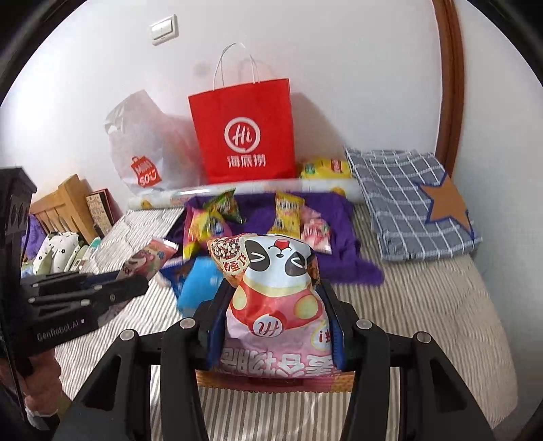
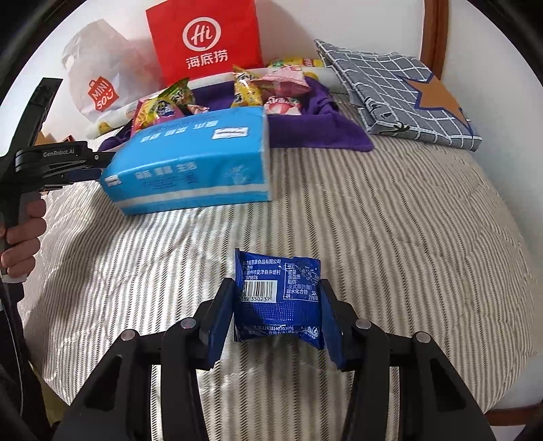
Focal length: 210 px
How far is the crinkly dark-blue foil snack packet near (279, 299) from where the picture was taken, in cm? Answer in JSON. {"value_cm": 10.2}
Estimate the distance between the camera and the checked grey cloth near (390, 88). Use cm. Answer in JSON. {"value_cm": 26.4}
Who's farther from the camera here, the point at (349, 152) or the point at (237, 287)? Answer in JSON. {"value": "point at (349, 152)"}
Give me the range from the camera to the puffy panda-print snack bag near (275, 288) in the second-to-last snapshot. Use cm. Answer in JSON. {"value_cm": 8.5}
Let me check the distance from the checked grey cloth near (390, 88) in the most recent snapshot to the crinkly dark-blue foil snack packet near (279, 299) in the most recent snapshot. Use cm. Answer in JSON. {"value_cm": 38.4}
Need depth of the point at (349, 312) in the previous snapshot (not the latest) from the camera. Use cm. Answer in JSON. {"value_cm": 8.4}
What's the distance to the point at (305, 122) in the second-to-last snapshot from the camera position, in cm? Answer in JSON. {"value_cm": 49.7}
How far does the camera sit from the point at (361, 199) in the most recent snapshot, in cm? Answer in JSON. {"value_cm": 17.3}
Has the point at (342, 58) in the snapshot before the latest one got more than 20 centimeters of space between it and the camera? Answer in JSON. {"value": true}
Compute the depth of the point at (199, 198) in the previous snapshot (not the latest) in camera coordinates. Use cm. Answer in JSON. {"value_cm": 46.2}
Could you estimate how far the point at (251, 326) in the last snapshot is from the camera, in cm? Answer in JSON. {"value_cm": 10.0}
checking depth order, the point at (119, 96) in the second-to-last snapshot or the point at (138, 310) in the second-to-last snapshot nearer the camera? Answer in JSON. {"value": "point at (138, 310) in the second-to-last snapshot"}
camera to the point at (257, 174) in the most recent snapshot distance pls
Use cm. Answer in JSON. {"value_cm": 14.6}
